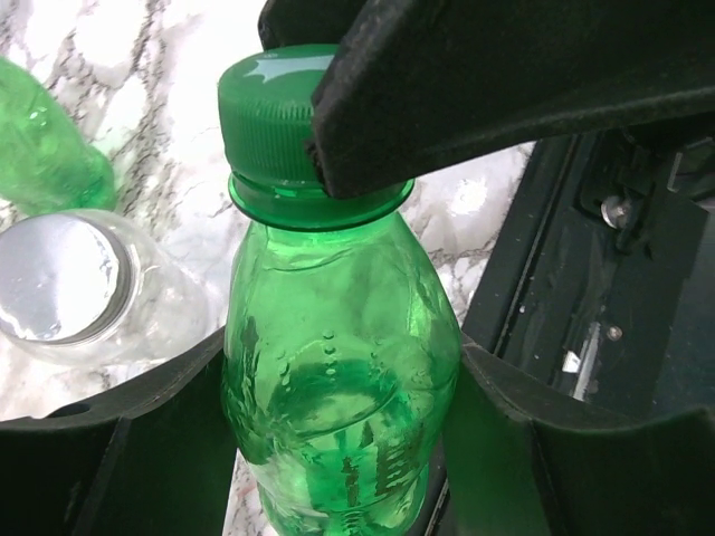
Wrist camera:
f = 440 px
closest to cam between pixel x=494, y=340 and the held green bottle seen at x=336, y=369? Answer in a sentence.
For pixel x=494, y=340 versus the held green bottle seen at x=336, y=369, closer to the camera is the held green bottle seen at x=336, y=369.
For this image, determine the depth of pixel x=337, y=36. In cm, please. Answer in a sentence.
By my estimate, pixel x=337, y=36 is 7.5 cm from the camera.
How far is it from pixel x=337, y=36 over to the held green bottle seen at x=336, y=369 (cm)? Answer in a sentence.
The actual distance between pixel x=337, y=36 and the held green bottle seen at x=336, y=369 is close to 5.9 cm.
